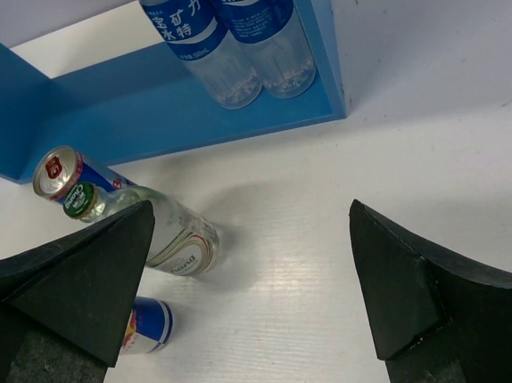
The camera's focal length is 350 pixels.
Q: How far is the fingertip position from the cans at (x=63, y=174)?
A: 9.4 inches
